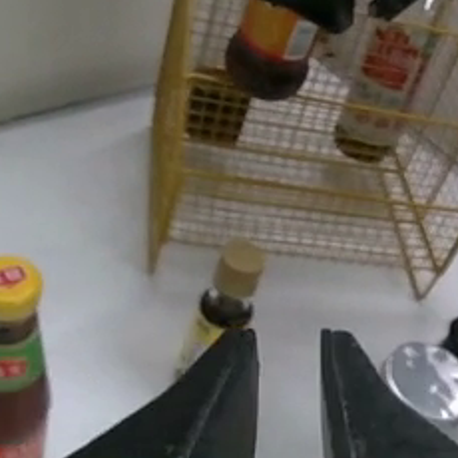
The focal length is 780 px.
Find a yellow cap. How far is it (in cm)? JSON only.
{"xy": [4, 287], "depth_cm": 35.8}
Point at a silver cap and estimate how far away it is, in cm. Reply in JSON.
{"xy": [425, 377], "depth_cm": 45.5}
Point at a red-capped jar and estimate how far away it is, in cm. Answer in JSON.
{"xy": [269, 48], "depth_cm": 55.7}
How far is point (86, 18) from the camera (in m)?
0.737
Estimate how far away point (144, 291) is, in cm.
63.0
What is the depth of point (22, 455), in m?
0.433
